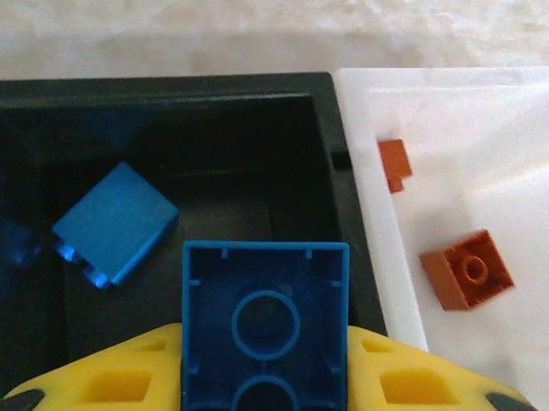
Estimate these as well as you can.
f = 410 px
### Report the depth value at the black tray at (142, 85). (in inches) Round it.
About 5 inches.

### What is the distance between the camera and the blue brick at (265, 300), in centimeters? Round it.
Estimated at 8 centimeters.

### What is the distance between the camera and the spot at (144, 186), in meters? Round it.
Around 0.17 meters.

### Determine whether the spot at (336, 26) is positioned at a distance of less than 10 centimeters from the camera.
no

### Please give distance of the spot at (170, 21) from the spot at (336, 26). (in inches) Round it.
Straight line: 4 inches.

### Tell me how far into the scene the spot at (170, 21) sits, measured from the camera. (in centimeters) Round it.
Estimated at 23 centimeters.

